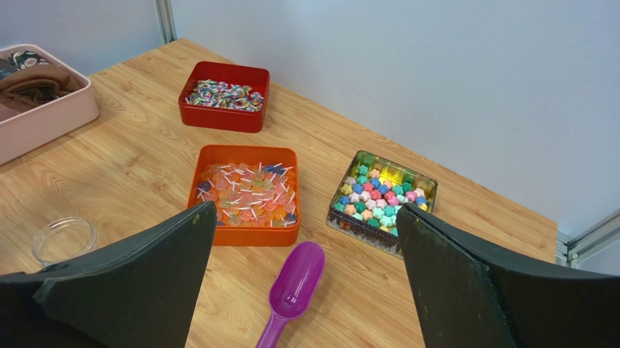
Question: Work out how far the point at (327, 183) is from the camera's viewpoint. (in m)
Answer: 0.646

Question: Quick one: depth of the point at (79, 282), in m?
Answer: 0.062

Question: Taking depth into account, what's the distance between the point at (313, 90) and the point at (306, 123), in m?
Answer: 0.105

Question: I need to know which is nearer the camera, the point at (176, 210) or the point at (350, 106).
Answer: point at (176, 210)

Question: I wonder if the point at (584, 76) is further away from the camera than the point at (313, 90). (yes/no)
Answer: no

